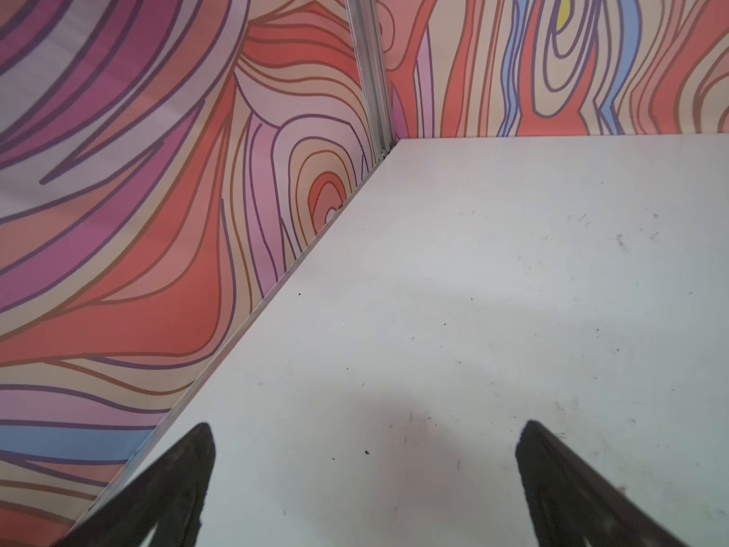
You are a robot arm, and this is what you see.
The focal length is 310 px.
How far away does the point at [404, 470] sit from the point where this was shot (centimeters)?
About 19.7cm.
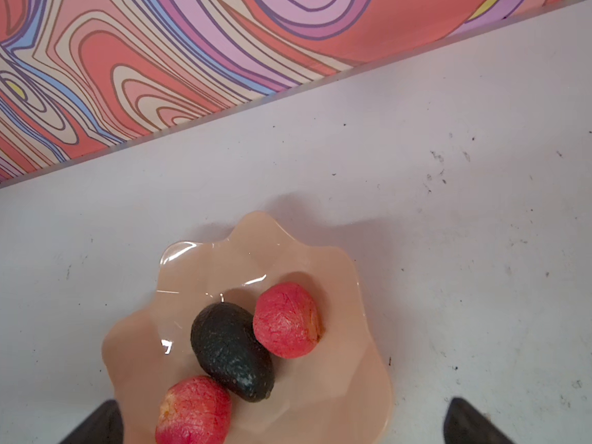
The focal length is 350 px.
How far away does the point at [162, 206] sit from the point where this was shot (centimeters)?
About 47.3cm.
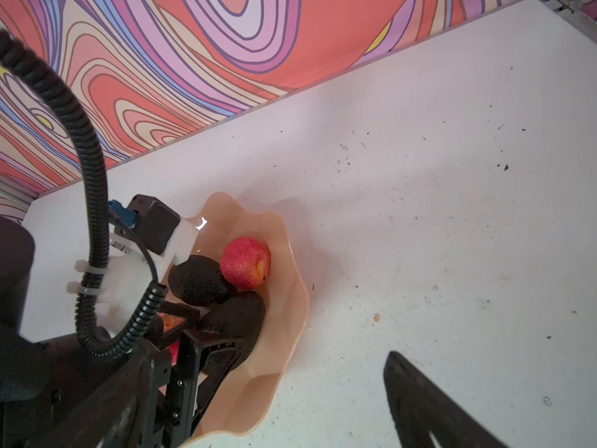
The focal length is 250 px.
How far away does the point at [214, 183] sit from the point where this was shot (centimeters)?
About 42.6cm.
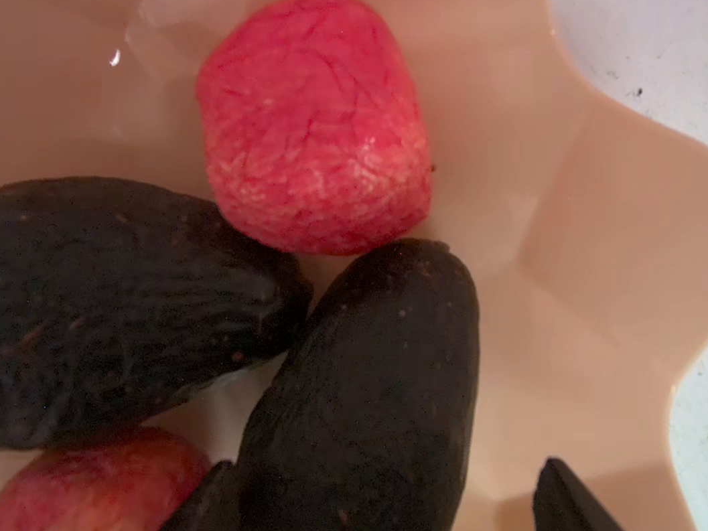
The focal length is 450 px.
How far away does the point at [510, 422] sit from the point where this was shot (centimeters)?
About 13.4cm.
